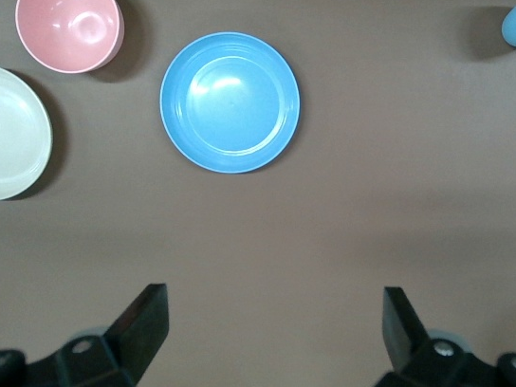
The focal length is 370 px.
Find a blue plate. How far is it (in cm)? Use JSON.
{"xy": [230, 102], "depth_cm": 54.1}
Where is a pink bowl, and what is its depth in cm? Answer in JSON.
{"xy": [69, 20], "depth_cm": 51.6}
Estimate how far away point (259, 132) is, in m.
0.545
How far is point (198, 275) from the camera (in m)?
0.576
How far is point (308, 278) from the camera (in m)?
0.577
